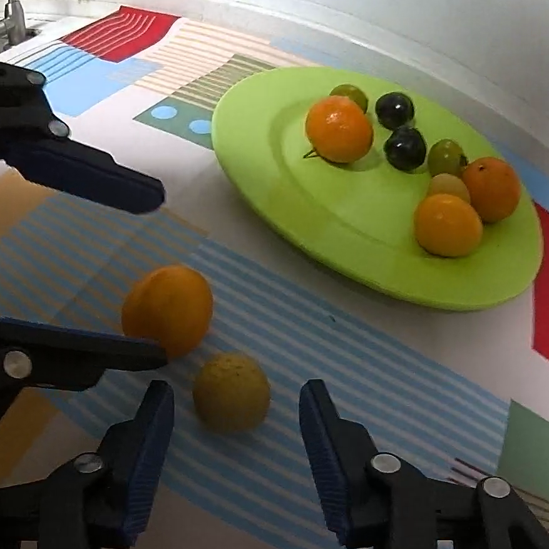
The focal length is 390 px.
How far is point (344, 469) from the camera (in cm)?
7.4
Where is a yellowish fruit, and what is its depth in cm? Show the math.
Pixel: (232, 399)
Opposite edges: (231, 352), (231, 433)
Apparent size = 433 − 352 = 81 px
Physical size ≈ 2.6 cm
Distance from the camera = focal length × physical size ÷ apparent size = 390 × 2.6 ÷ 81 = 12.5 cm
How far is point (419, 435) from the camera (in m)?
0.133
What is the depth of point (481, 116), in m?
0.246
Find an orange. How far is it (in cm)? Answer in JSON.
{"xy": [168, 308], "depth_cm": 12.5}
